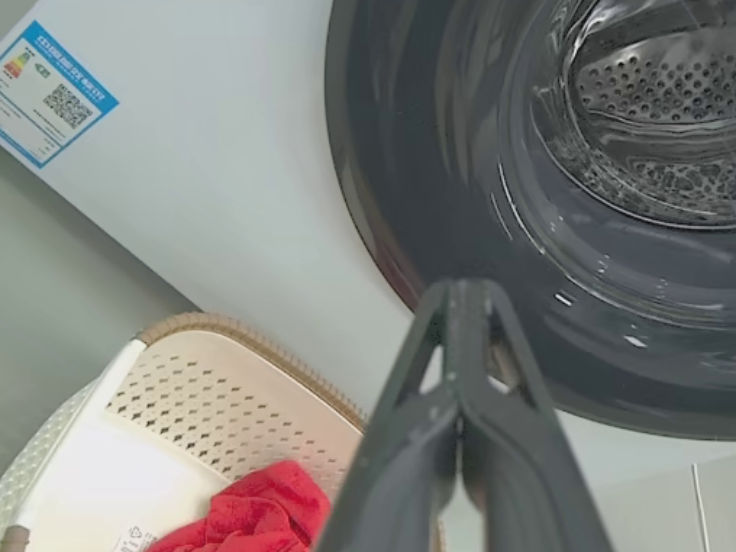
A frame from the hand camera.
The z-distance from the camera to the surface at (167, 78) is 46 centimetres.
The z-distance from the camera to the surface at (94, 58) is 47 centimetres.
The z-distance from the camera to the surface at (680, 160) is 45 centimetres.
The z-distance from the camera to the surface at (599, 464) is 62 centimetres.
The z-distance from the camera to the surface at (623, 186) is 47 centimetres.
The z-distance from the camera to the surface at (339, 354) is 61 centimetres.
